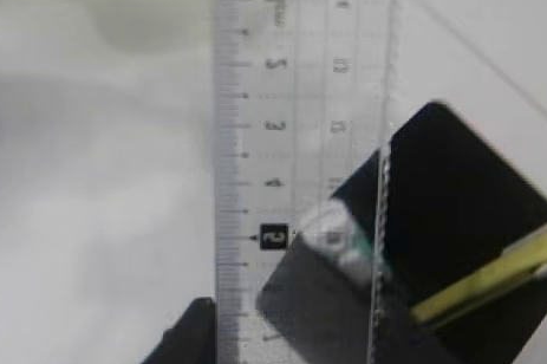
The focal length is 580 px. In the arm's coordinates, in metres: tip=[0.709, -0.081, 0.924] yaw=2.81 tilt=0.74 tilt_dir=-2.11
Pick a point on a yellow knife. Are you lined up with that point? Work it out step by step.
Yellow knife: at (502, 274)
Where the gripper would land if lowered straight down: (292, 314)
Error right in the image ≈ 0.089 m
Error up in the image ≈ 0.021 m
Image right, in the arm's axes = (cos(yaw), sin(yaw)) = (cos(2.81), sin(2.81)) = (-0.946, 0.326)
Image up, in the arm's axes = (-sin(yaw), cos(yaw)) = (-0.326, -0.946)
Move = error right × image right + error up × image up = 0.089 × (-0.946, 0.326) + 0.021 × (-0.326, -0.946) = (-0.091, 0.009) m
New position = tip + move = (0.709, -0.081) + (-0.091, 0.009) = (0.618, -0.072) m
Distance to move = √((-0.091)² + 0.009²) = 0.091 m
Lined up (within 0.02 m)? 0.091 ≥ 0.02, so no
